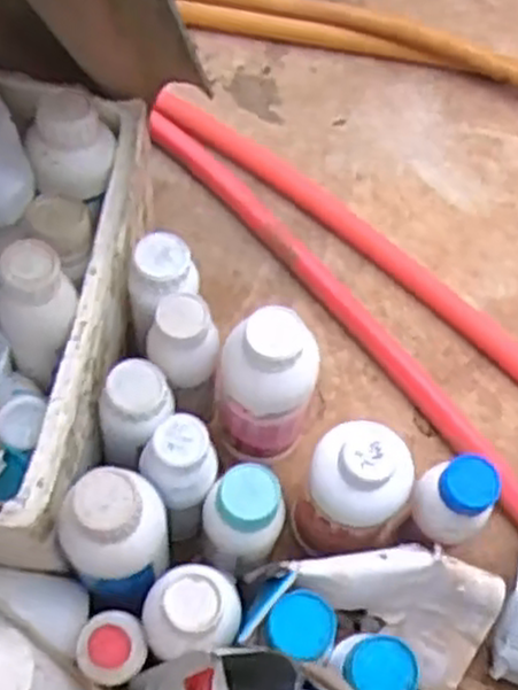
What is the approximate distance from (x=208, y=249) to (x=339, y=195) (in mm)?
174

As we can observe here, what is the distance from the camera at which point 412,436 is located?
0.95 meters

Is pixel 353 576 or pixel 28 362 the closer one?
pixel 353 576

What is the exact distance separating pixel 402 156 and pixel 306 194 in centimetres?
13.9

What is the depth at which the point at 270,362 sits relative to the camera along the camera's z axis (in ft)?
2.47

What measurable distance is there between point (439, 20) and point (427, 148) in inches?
8.94

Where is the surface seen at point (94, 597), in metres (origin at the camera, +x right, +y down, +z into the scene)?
(-0.149, 0.230, 0.791)

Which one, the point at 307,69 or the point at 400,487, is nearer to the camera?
the point at 400,487

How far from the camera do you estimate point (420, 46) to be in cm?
121.3

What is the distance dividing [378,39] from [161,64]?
1.663ft

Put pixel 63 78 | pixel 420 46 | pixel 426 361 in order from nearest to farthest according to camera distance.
1. pixel 63 78
2. pixel 426 361
3. pixel 420 46

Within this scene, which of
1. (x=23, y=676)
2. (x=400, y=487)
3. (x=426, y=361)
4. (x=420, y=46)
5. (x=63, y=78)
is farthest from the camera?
(x=420, y=46)

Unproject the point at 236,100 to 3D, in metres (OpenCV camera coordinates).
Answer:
(-0.030, -0.328, 1.195)

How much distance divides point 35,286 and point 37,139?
7.07 inches

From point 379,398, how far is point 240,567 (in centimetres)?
26.9

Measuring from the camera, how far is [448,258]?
105.8cm

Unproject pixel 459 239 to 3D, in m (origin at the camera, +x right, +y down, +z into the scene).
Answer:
(0.244, -0.128, 1.066)

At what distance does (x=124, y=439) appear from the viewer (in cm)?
80.6

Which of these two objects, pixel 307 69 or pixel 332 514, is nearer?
pixel 332 514

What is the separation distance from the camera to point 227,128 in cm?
112.2

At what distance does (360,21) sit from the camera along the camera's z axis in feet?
4.07

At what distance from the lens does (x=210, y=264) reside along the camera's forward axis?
3.487 ft

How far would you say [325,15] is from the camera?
4.127ft
